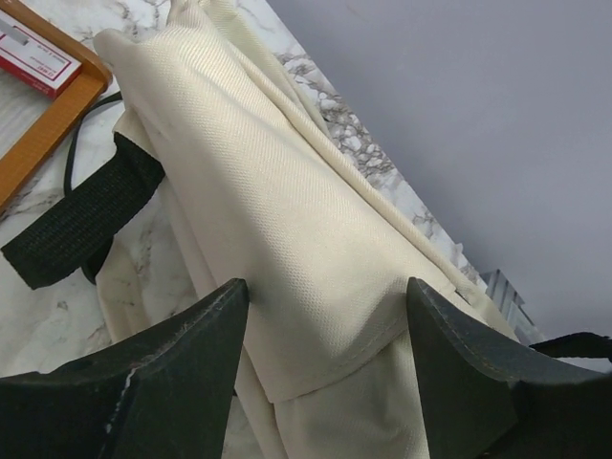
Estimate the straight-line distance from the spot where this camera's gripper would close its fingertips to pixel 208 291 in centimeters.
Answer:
5.3

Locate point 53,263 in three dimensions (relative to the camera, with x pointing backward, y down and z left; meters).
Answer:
(-0.186, 0.015, 0.107)

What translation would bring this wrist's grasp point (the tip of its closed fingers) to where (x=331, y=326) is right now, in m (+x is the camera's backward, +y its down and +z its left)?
(0.013, 0.011, -0.001)

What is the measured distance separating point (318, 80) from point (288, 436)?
53.9 centimetres

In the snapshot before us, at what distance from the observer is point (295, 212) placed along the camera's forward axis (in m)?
0.147

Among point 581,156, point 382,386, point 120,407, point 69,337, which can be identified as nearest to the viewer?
point 120,407

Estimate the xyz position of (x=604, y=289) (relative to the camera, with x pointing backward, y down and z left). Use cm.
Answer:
(-63.7, 9.9, -49.7)

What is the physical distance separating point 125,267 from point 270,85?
0.815ft

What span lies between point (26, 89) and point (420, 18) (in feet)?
1.489

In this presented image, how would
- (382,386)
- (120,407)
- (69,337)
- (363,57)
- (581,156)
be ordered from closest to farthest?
(120,407) < (382,386) < (69,337) < (581,156) < (363,57)

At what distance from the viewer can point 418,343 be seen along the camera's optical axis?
11.6 centimetres

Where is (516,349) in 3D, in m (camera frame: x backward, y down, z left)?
(-0.079, 0.024, -0.042)

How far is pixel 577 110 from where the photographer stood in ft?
1.668

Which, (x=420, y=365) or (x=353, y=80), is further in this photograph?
(x=353, y=80)

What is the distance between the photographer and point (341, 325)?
0.446 ft

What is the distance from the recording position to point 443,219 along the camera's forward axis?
2.336 feet

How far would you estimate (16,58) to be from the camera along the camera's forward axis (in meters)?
0.339

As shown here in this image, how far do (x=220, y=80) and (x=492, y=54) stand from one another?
484 millimetres

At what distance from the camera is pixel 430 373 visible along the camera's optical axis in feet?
0.329

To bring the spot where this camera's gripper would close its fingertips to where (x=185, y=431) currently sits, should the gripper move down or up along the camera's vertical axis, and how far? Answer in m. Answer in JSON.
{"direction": "down", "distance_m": 0.022}

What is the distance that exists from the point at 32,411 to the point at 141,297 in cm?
33.2

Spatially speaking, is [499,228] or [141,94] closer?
[141,94]

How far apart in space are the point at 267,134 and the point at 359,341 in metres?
0.084

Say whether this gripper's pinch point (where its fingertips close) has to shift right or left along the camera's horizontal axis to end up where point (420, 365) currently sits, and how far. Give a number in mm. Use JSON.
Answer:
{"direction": "right", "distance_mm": 25}

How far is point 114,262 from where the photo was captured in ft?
1.179

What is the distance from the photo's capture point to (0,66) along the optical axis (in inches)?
13.45
